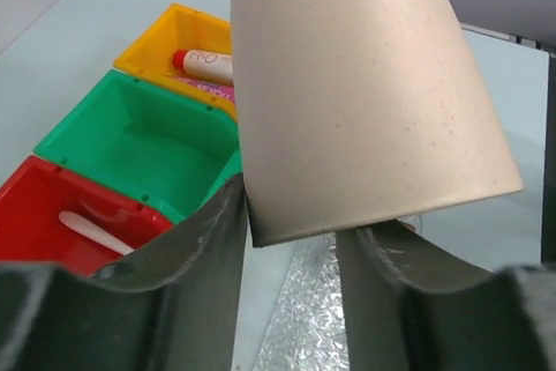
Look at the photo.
> How far is the white toothbrush from me, looking through this camera? Measure in metres. Return JSON.
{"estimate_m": 0.444}
> side-to-side offset of the white toothbrush from fingertips
Measure in metres. Return JSON. Count right as positive.
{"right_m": -0.219}
